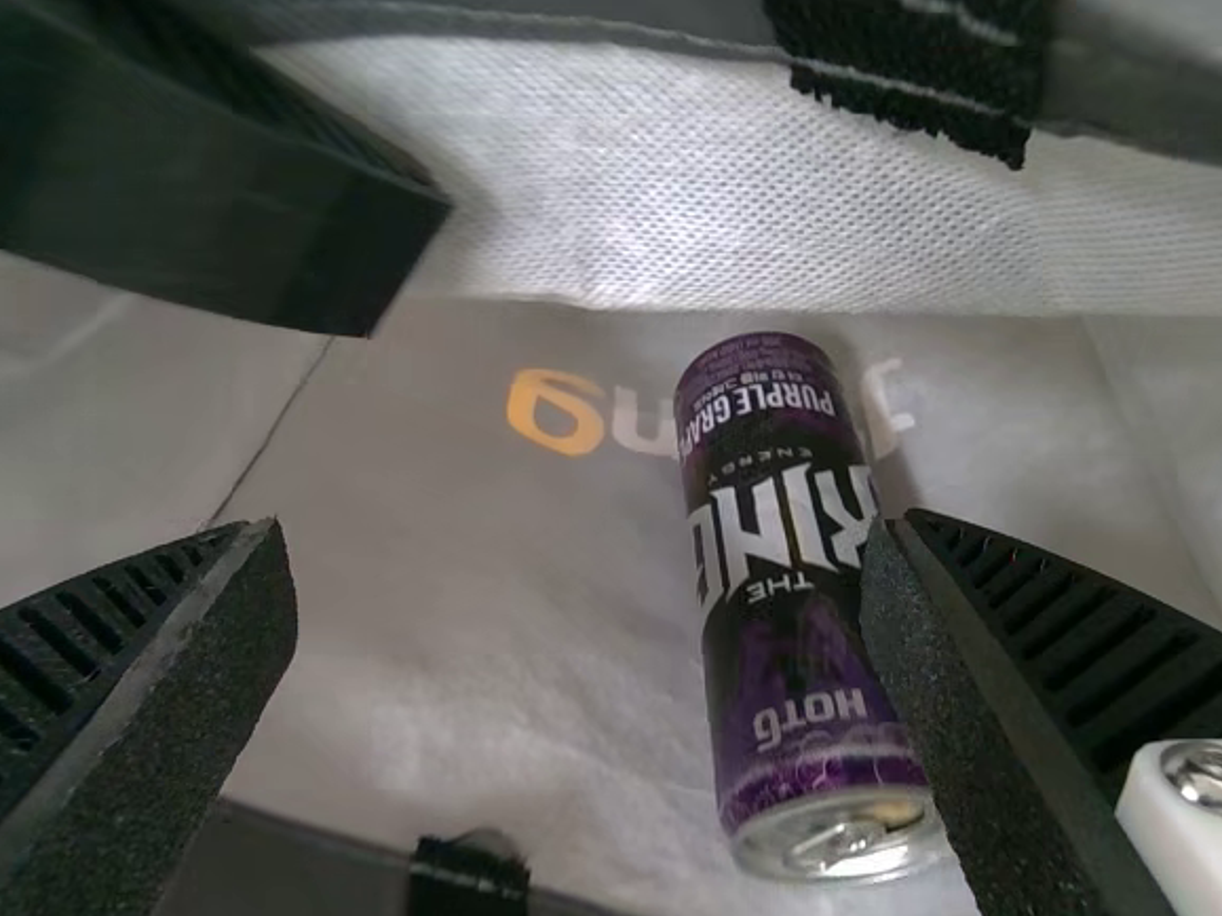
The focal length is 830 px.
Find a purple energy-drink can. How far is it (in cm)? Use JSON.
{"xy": [790, 592], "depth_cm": 20.5}
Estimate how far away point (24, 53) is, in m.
0.075
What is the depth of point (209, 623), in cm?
9.1
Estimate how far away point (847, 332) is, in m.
0.306
